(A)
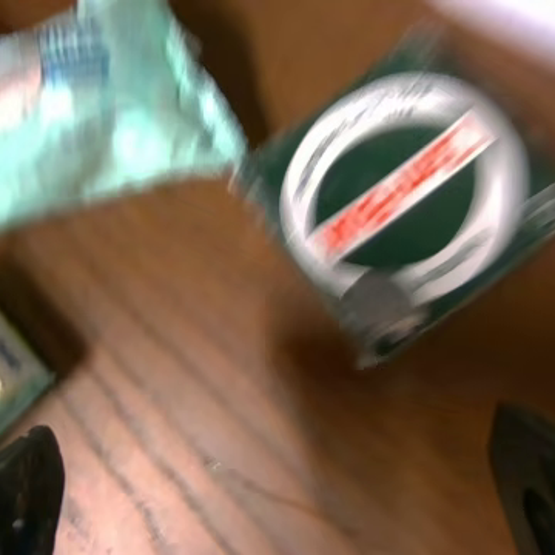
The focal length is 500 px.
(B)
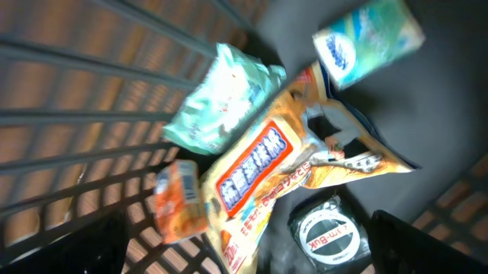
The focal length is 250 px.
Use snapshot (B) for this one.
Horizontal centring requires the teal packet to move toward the left.
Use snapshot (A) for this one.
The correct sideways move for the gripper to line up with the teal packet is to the left.
